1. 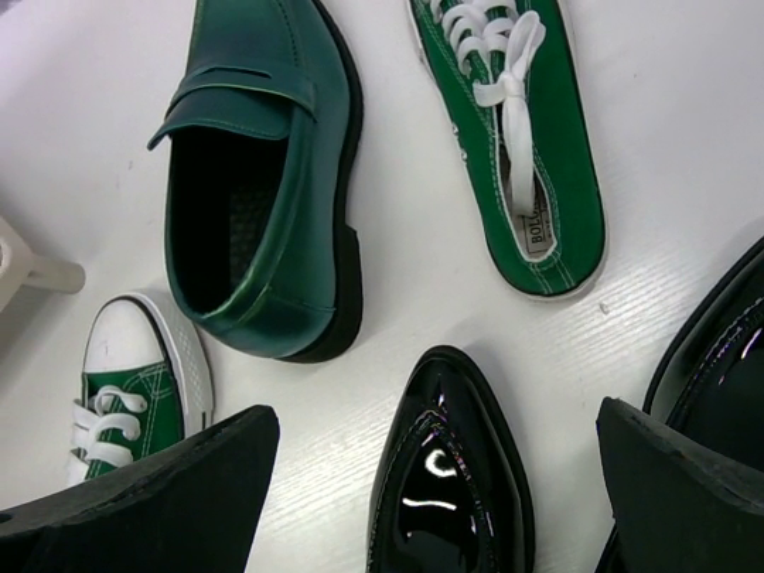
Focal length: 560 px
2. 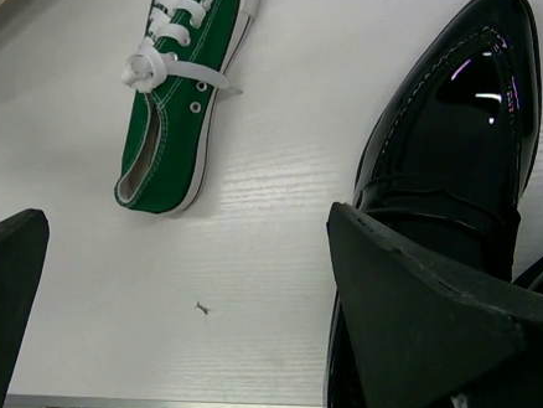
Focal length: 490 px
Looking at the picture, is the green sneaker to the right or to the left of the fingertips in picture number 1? Right
